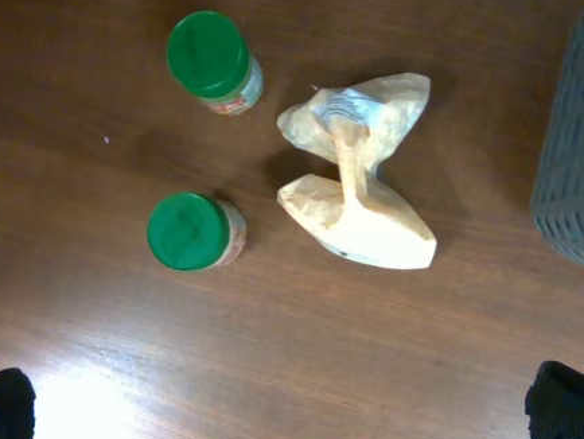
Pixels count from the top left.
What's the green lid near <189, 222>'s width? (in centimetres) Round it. Approximately 7 centimetres.
